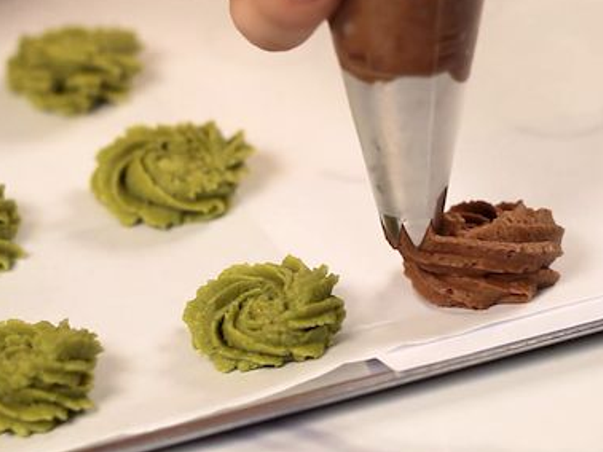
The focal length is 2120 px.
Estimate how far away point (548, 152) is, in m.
0.544
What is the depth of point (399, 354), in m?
0.467
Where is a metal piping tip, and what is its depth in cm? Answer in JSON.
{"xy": [406, 147], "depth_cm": 44.2}
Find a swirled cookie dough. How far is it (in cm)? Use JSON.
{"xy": [18, 377], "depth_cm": 47.0}
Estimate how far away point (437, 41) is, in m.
0.421
